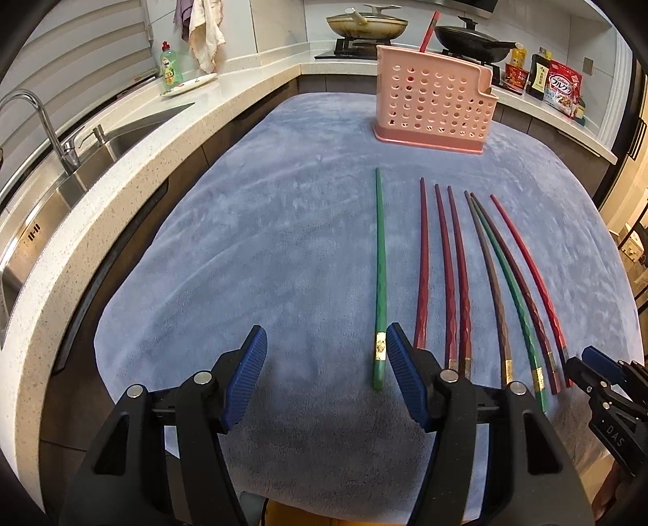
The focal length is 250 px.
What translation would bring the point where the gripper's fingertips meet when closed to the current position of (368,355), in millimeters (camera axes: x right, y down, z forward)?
(30, 29, 30)

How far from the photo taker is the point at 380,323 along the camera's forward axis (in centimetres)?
17.2

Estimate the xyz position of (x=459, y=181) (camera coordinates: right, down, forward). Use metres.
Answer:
(0.172, -0.103, 0.273)

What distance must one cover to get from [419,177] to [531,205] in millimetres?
176

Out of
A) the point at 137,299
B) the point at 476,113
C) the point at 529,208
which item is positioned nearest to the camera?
the point at 137,299

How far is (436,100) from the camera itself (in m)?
0.265

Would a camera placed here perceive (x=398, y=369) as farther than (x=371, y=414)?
No

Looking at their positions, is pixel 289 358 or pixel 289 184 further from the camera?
pixel 289 184

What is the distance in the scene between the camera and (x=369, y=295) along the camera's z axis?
7.37 inches

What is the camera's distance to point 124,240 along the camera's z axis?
0.228 m

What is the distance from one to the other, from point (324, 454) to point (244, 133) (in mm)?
538

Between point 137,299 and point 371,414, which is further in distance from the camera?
point 137,299

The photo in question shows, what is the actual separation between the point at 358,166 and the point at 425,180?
0.277 ft

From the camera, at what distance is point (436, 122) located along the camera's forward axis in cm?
29.1

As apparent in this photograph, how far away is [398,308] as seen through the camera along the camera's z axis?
0.589 feet

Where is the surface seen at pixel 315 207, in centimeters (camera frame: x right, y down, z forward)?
(-1.0, -5.6, 24.6)

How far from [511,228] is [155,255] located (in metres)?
0.389

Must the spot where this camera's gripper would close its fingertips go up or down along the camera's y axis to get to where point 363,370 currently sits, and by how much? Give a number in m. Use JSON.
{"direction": "down", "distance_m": 0.037}

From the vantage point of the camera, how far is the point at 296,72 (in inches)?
23.44

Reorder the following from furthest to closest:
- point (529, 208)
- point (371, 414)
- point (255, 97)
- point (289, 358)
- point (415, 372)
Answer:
1. point (255, 97)
2. point (529, 208)
3. point (289, 358)
4. point (371, 414)
5. point (415, 372)

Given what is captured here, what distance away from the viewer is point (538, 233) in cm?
22.1

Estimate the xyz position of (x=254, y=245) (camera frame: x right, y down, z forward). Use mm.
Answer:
(-63, -16, 219)

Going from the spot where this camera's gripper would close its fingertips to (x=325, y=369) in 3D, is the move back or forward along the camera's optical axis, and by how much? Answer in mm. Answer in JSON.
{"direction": "forward", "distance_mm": 25}

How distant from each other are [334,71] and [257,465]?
873 millimetres

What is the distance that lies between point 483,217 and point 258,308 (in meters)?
0.247

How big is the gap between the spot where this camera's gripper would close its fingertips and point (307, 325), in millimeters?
47

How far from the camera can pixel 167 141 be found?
270mm
